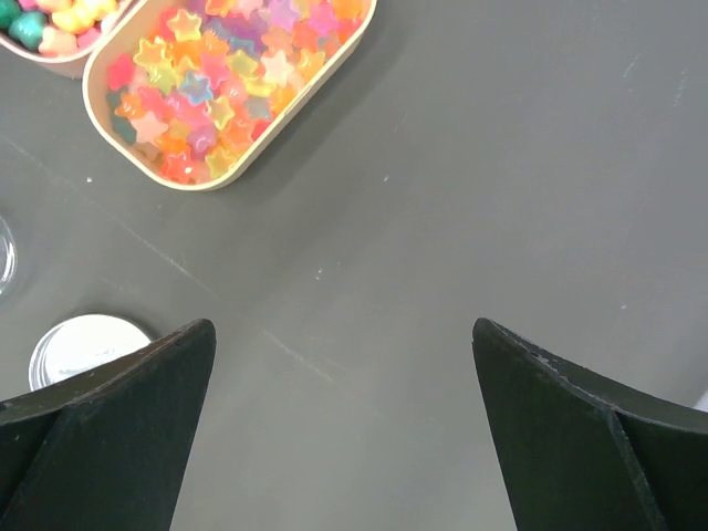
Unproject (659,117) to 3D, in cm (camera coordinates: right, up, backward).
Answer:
(24.9, 12.3, -34.9)

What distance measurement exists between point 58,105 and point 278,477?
1.012 ft

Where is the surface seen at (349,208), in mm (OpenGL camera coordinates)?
(-4, 45, -320)

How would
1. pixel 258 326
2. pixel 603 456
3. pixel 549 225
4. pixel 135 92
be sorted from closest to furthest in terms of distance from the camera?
1. pixel 603 456
2. pixel 135 92
3. pixel 258 326
4. pixel 549 225

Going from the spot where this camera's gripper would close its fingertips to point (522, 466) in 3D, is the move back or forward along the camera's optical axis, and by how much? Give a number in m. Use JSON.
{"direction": "back", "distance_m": 0.044}

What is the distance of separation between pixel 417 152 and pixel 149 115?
0.184 metres

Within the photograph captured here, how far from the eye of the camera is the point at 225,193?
1.004 feet

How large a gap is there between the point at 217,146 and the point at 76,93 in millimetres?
101

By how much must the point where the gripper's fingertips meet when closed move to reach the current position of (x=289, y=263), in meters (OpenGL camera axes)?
(-0.044, 0.024, -0.170)

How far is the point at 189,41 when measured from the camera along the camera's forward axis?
27.1 centimetres

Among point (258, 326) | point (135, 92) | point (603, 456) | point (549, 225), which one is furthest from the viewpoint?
point (549, 225)

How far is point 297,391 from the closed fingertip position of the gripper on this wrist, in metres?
0.201

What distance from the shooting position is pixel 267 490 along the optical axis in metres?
0.338

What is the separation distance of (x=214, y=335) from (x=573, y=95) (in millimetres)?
329

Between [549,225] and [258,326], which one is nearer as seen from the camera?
[258,326]

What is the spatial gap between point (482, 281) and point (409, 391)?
0.105 metres

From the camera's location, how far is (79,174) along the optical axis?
0.290m

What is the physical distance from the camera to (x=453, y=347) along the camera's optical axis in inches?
13.63

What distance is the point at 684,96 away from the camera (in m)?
0.349

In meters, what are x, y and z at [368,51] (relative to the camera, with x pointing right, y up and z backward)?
(0.011, 0.156, -0.309)

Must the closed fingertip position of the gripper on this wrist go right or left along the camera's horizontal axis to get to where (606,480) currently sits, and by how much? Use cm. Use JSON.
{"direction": "right", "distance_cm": 4.6}

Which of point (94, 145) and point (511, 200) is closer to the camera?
point (94, 145)

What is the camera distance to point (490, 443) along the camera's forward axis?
0.362m

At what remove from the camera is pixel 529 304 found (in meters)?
0.351

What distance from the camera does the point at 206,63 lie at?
0.898 ft

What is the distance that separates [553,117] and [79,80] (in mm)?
342

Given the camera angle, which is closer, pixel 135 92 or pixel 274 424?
pixel 135 92
